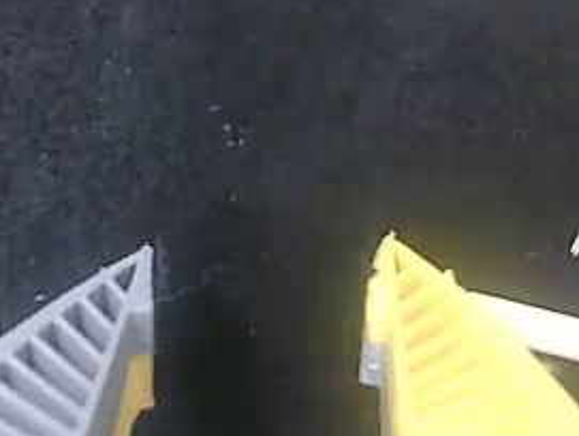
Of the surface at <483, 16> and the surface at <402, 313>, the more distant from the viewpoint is the surface at <483, 16>.
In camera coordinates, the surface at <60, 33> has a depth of 13.1 centimetres.
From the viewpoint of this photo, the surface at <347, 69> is 13.4 centimetres away.
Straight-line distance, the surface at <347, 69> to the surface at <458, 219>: 2.6 centimetres.
